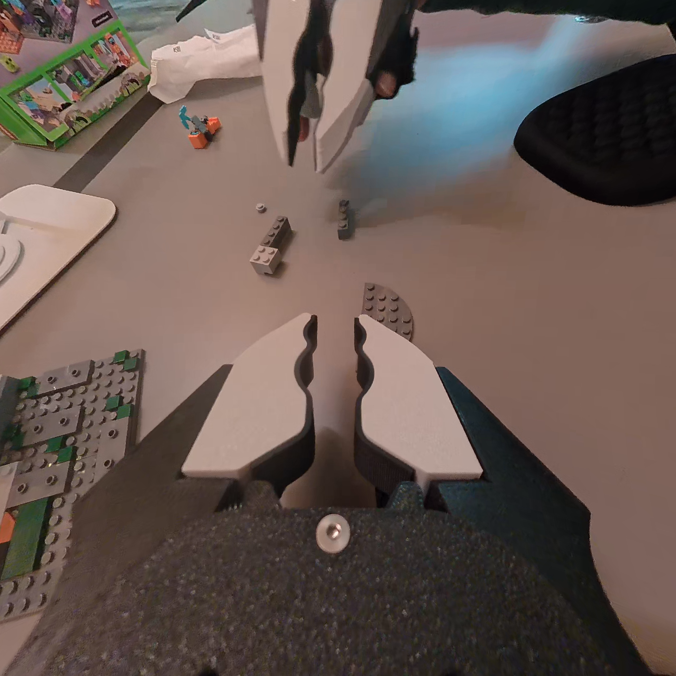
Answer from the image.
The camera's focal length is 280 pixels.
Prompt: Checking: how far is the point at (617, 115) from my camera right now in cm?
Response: around 21.3 cm

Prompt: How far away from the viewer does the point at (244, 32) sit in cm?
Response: around 43.2 cm

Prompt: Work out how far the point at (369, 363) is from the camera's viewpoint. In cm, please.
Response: around 9.6 cm

